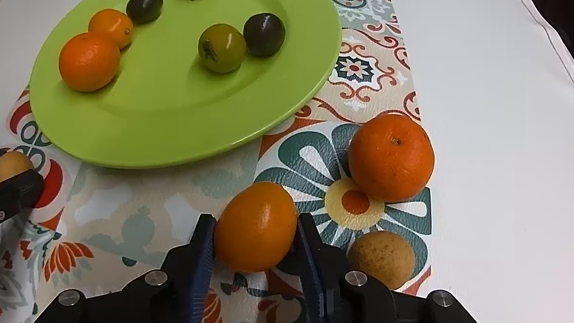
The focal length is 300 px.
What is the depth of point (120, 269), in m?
0.12
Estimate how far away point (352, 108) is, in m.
0.17
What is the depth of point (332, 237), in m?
0.13
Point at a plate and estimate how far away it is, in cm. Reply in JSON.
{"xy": [166, 111], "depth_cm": 15.9}
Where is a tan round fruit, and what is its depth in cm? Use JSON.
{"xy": [384, 255], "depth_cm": 10.2}
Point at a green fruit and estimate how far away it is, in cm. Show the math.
Pixel: (220, 46)
Endpoints: (221, 23), (221, 73)
Apparent span = 73 − 23 = 50 px
Actual span ≈ 2.8 cm
Depth = focal length × actual span ÷ apparent span = 300 × 2.8 ÷ 50 = 16.8 cm
